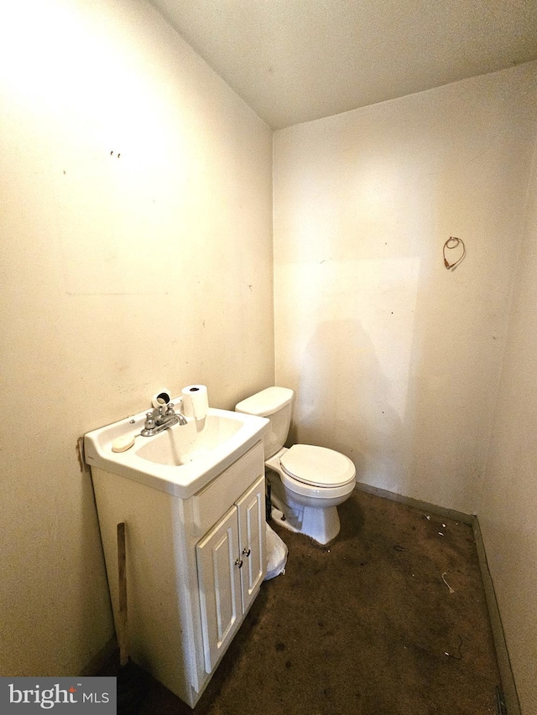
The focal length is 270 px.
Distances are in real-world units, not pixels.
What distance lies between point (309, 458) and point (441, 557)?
33.2 inches

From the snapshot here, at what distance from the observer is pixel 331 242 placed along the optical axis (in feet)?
5.80

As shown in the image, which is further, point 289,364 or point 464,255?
point 289,364

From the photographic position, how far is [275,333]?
204cm

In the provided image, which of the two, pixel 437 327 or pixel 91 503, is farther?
pixel 437 327

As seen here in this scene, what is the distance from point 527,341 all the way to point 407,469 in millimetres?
1037

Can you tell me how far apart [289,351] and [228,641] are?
5.00 ft

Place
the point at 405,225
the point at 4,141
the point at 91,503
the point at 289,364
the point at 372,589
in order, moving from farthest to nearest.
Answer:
the point at 289,364 → the point at 405,225 → the point at 372,589 → the point at 91,503 → the point at 4,141

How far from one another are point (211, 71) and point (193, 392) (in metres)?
1.48

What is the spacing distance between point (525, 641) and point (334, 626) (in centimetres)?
64

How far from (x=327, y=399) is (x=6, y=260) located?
1755 millimetres

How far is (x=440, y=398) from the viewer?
1.62 meters

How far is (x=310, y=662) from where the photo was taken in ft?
3.34

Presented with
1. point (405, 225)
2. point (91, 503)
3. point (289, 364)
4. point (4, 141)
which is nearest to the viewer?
point (4, 141)

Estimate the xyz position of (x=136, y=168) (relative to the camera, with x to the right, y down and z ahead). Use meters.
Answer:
(-0.48, -0.68, 0.99)

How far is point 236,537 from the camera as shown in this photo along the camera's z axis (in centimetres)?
99

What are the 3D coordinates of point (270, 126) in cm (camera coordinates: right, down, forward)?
(1, -148, 175)

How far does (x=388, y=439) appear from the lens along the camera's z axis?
5.90ft

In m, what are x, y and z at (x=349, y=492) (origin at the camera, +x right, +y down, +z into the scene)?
(0.42, 0.69, 1.40)

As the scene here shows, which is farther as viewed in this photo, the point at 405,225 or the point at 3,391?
the point at 405,225

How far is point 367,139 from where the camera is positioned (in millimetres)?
1578

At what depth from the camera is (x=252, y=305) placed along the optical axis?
174cm

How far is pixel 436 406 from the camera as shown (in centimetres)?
164
